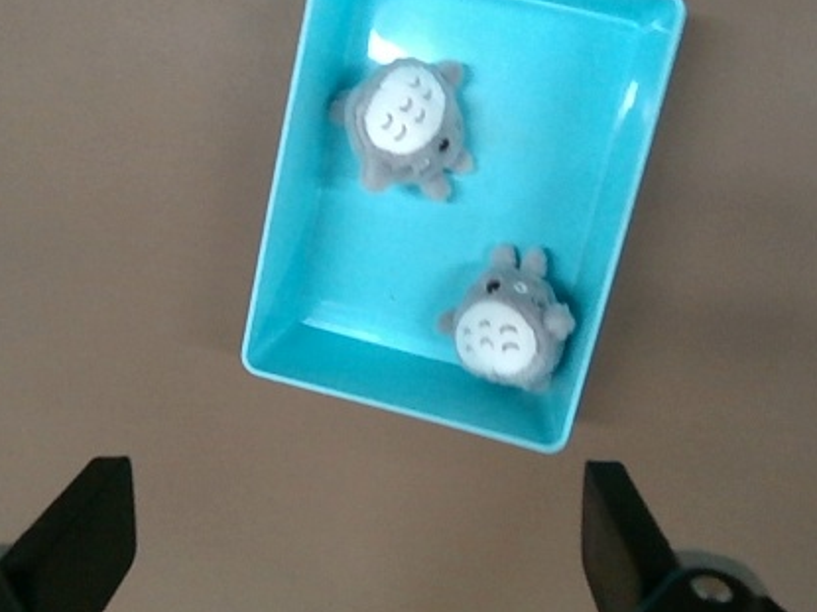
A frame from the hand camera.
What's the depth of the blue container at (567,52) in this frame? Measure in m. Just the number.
0.589
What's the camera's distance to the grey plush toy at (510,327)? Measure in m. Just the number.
0.541
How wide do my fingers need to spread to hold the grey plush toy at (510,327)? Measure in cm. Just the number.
8.0
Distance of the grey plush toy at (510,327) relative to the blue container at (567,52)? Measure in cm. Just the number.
21.7
